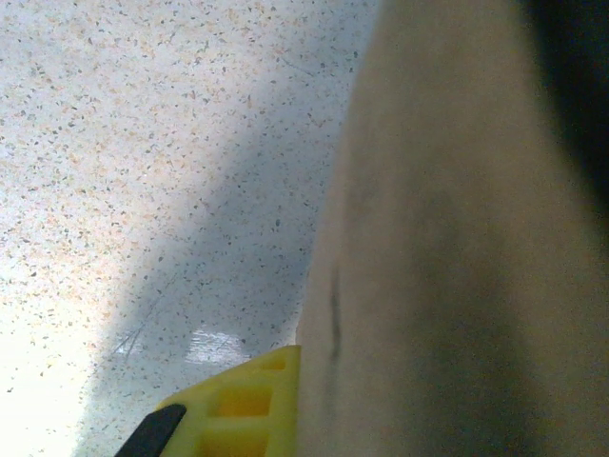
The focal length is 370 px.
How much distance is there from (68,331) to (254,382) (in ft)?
0.926

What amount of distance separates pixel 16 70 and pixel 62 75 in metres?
0.028

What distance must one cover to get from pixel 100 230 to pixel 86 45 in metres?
0.129

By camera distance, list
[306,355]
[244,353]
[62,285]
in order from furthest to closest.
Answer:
[244,353] → [62,285] → [306,355]

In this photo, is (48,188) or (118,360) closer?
(48,188)

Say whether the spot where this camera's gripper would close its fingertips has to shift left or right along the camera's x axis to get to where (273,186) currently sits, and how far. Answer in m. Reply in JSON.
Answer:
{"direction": "left", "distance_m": 0.025}

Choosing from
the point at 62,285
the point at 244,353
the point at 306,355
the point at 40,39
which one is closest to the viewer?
the point at 306,355

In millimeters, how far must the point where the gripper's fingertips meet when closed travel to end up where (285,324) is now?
229

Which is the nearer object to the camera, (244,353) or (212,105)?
(212,105)

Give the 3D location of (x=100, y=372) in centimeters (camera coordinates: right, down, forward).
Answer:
(-16.6, 11.7, 29.8)

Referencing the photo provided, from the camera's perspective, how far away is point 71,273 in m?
0.278

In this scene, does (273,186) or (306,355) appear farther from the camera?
(273,186)

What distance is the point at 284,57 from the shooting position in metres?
0.272

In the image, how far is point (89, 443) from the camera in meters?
0.308

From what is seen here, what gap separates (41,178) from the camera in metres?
0.261

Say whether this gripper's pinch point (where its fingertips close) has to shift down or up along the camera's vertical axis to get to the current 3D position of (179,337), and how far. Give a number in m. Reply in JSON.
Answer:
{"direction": "down", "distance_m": 0.056}

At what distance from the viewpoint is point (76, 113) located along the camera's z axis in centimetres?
25.6

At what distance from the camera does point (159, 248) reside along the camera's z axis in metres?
0.285

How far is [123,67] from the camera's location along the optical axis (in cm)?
25.5

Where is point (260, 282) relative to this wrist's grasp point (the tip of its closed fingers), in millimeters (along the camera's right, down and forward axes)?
(-38, 10, 211)

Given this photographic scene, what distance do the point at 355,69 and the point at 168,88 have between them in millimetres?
139

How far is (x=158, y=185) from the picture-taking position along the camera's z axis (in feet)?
0.904

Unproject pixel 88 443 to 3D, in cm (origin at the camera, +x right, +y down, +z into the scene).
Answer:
(-18.2, 18.1, 30.8)

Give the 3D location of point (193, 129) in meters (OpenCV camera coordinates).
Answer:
(-0.081, -0.073, 0.271)

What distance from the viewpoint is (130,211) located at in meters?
0.276

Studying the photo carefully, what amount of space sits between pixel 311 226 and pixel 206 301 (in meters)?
0.105

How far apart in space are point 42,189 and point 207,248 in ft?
0.405
